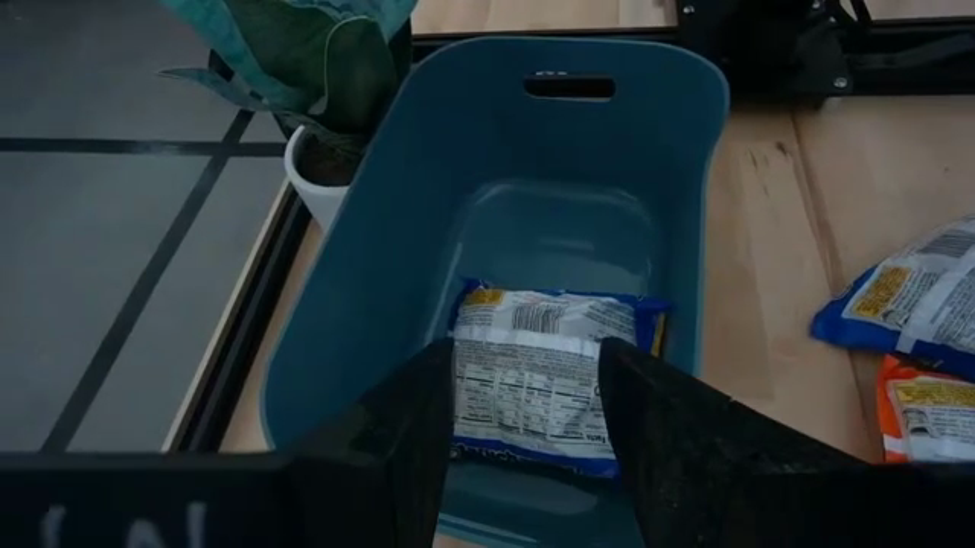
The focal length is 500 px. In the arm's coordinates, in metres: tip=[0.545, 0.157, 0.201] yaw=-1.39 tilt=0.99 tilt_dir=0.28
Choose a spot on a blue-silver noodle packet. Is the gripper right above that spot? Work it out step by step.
Blue-silver noodle packet: at (547, 373)
Going straight down, the gripper lands at: (564, 522)
Gap right in the picture ≈ -0.002 m
Gap up in the picture ≈ 0.063 m
Picture right, in the arm's axes = (cos(yaw), sin(yaw)) = (cos(-1.39), sin(-1.39)) = (0.180, -0.984)
Picture up, in the arm's axes = (-sin(yaw), cos(yaw)) = (0.984, 0.180)
Move = gap right · picture right + gap up · picture up = -0.002 · (0.180, -0.984) + 0.063 · (0.984, 0.180) = (0.062, 0.013) m
Target = tip + move = (0.545, 0.157) + (0.062, 0.013) = (0.607, 0.170) m
Distance to move = √(0.062² + 0.013²) = 0.063 m
Lined up (within 0.02 m)? 0.063 ≥ 0.02, so no
